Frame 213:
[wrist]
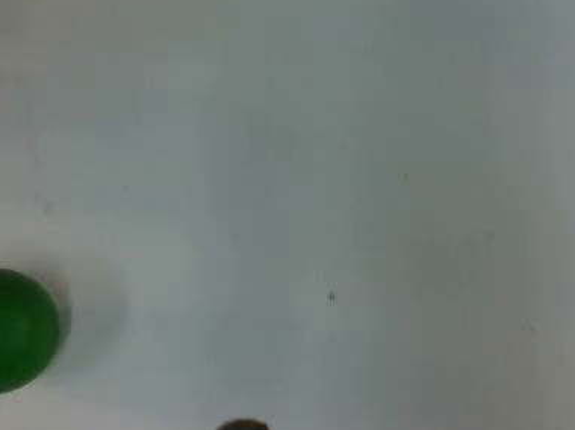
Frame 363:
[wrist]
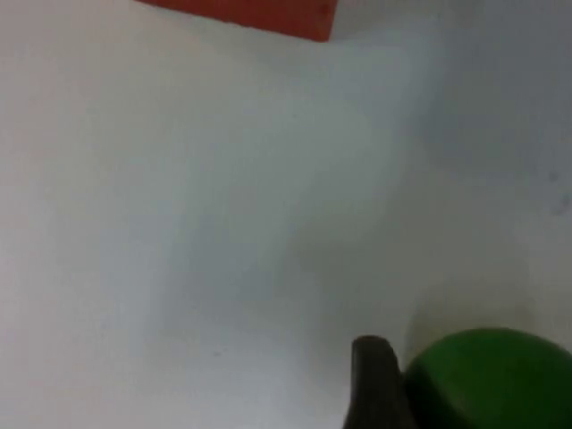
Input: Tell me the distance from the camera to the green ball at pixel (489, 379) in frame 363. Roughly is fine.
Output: 4 inches
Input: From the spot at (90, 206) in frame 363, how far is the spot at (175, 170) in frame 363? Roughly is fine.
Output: 1 inch
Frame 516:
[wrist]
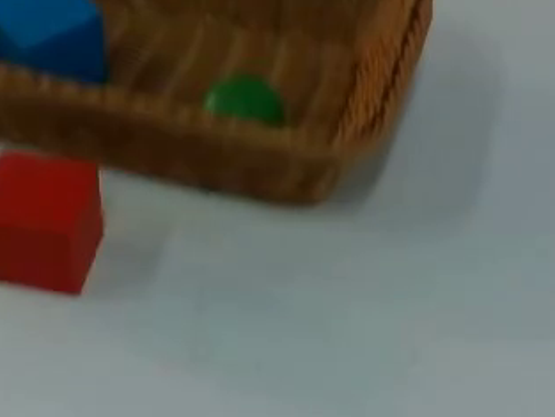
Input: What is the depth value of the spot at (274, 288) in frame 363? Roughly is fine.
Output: 6 inches
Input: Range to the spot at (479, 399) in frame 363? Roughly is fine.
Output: 4 inches
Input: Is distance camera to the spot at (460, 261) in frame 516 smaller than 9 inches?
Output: No
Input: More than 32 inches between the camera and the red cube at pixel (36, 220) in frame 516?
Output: No
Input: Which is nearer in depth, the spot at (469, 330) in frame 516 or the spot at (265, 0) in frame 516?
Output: The spot at (469, 330) in frame 516
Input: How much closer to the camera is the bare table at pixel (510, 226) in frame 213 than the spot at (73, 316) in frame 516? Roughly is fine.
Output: 6 inches
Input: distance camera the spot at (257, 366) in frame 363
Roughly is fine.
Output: 6 inches
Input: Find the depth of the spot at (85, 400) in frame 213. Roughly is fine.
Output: 14 inches
